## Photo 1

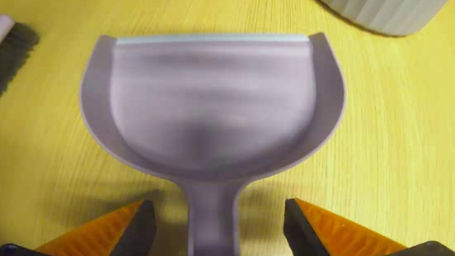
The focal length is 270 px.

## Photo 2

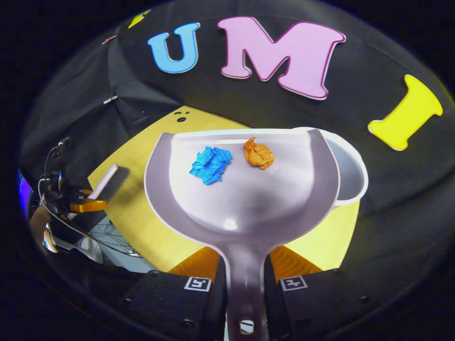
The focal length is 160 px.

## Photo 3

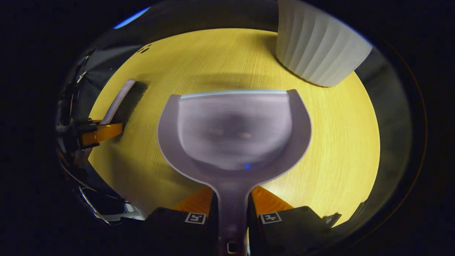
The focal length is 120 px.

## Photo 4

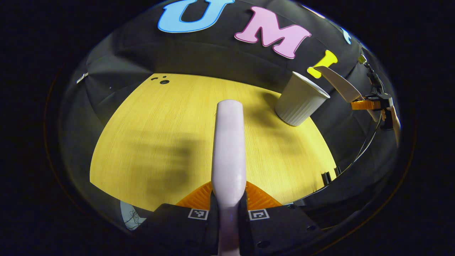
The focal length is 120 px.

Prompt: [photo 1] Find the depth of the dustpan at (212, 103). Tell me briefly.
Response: 8.1 in or so.

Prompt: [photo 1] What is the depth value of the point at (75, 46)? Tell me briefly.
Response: 9.3 in or so.

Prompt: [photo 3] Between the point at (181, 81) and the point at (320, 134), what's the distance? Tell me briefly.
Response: Approximately 11.5 in.

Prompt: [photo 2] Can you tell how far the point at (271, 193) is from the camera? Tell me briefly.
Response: Somewhere near 6.0 in.

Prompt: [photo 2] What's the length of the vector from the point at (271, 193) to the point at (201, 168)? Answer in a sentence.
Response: They're about 3.3 in apart.

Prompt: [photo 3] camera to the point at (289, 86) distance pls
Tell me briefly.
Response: Estimated at 7.9 in.

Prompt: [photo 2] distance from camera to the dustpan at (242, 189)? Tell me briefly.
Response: Roughly 6.2 in from the viewpoint.

